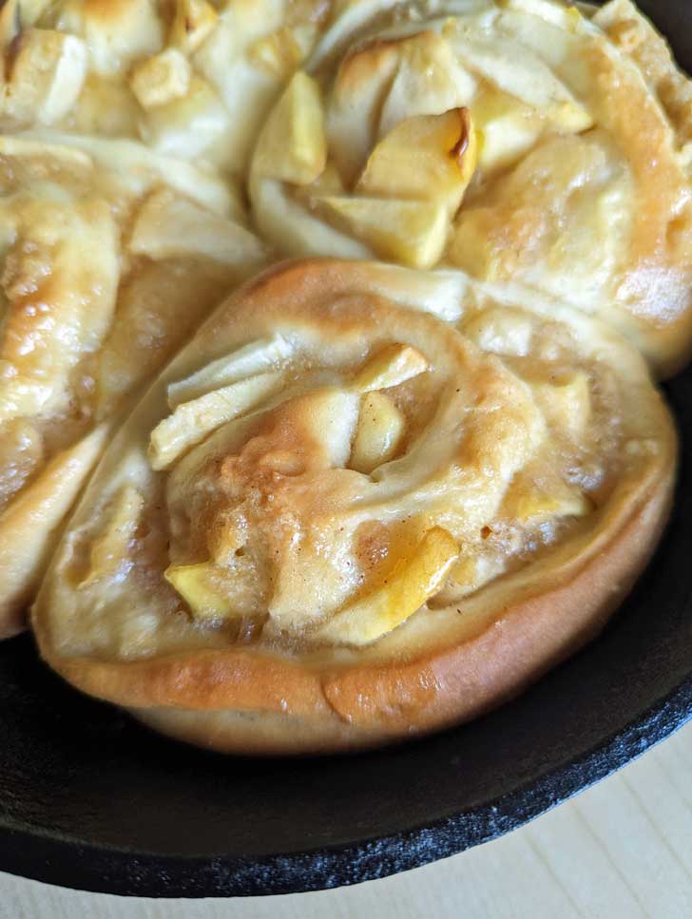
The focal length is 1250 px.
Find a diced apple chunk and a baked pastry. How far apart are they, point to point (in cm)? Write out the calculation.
Diced apple chunk: pixel (395, 593), depth ≈ 18.2 cm
Baked pastry: pixel (360, 511), depth ≈ 18.4 cm
Offset across the image ≈ 1.3 cm
Depth offset = 18.4 - 18.2 = 0.2 cm
Distance = √(offset across the image² + depth offset²) = √(1.3² + 0.2²) = 1.3 cm
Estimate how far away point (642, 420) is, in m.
0.21
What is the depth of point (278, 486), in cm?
18.4
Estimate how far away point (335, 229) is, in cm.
21.7
